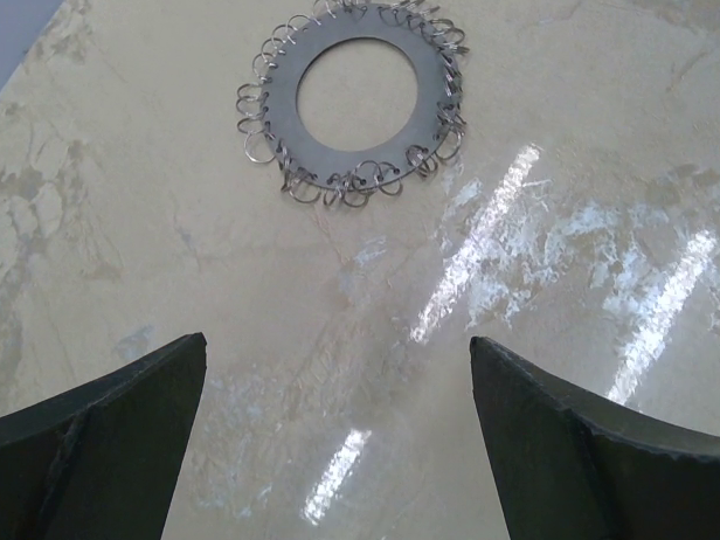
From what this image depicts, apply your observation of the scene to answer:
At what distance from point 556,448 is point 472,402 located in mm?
183

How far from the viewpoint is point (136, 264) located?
1.064 feet

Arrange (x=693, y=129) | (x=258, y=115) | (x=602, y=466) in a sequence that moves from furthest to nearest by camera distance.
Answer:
(x=258, y=115) → (x=693, y=129) → (x=602, y=466)

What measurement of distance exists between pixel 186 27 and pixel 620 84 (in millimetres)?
319

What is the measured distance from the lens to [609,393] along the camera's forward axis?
248mm

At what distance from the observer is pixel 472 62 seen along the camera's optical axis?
0.30 metres

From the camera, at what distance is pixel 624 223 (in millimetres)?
263

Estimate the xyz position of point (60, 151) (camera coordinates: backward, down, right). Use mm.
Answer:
(-360, -95, -239)

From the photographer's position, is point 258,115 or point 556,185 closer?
point 556,185

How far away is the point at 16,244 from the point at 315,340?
0.25 m

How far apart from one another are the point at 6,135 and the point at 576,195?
441 mm

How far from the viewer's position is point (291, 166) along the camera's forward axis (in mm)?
313

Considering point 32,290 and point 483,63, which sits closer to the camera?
point 483,63

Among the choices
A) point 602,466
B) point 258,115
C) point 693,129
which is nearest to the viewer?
point 602,466

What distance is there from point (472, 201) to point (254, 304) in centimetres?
15.5

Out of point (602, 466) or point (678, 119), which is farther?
point (678, 119)

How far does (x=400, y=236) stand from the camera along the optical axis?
0.29 m

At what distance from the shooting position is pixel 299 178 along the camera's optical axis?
1.014 ft

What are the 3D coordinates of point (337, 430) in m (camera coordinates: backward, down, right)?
(-0.273, 0.096, -0.014)

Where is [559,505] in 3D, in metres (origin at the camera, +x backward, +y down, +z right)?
(-0.085, 0.044, 0.037)

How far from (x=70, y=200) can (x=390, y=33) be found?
271 mm

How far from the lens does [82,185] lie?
0.35m

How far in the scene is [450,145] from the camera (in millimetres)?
294
